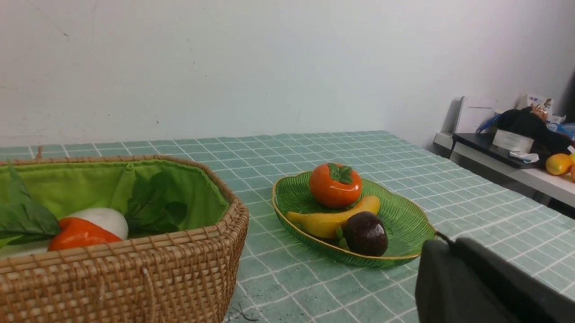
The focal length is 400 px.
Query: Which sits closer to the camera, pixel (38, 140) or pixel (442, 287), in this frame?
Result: Looks like pixel (442, 287).
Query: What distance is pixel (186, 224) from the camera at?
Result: About 45.2 cm.
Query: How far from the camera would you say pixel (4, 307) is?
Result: 24.7 cm, roughly.
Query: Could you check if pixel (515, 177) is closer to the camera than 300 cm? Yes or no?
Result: yes
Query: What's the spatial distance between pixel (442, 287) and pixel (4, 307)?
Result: I'd say 26.7 cm.
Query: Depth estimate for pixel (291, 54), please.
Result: Maybe 93.4 cm.
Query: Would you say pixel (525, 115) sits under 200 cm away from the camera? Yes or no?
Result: yes
